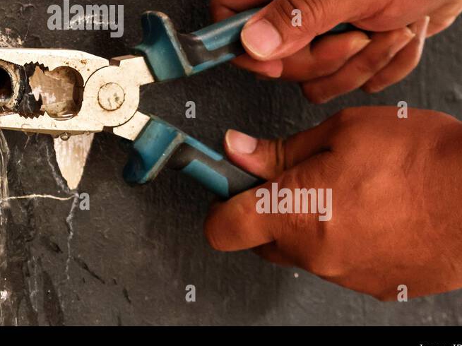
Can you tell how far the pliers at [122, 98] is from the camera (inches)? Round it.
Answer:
Roughly 18in.
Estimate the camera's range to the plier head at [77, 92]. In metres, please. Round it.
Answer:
Roughly 0.47m.
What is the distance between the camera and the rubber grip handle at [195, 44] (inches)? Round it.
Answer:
18in.
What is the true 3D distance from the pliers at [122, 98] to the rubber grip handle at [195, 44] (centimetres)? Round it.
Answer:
That's roughly 4cm.
